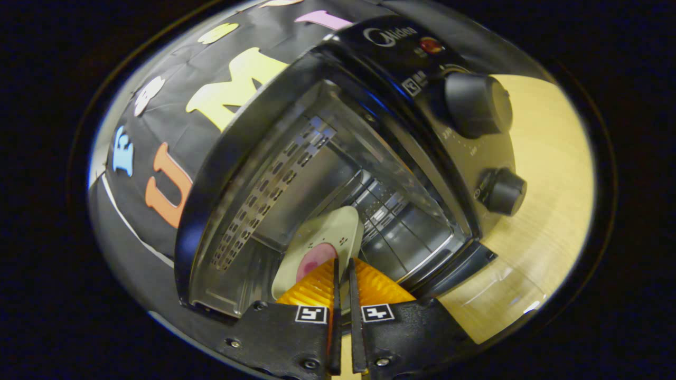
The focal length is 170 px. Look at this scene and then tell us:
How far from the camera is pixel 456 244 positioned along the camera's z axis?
0.351 feet

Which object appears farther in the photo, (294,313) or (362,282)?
(362,282)

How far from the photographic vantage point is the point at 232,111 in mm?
356

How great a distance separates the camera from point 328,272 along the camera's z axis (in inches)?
4.26

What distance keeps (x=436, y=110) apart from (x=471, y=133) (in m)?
0.019

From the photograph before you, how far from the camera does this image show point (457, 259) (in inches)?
4.05

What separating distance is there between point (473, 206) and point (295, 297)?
117 mm

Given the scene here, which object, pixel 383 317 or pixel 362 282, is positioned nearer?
pixel 383 317

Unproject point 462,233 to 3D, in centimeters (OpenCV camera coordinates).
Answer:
(9.3, 3.4, 9.9)

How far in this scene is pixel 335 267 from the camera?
4.50 inches

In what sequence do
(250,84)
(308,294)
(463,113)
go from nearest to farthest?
(463,113) < (308,294) < (250,84)

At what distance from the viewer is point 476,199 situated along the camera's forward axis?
0.074 metres

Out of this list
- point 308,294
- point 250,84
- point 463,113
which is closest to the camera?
point 463,113

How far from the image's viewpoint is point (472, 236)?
0.318 feet

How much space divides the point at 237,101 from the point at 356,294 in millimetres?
546

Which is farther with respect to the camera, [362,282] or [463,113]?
[362,282]

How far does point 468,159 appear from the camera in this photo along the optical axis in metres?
0.060

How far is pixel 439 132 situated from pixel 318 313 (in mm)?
97

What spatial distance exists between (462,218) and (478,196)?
23 millimetres

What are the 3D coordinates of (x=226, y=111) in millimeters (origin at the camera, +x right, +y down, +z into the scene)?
(-325, -271, 352)

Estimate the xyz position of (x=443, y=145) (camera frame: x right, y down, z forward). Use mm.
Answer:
(43, -22, 58)

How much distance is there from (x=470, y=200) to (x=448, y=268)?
0.243ft

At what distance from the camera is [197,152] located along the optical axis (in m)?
0.366
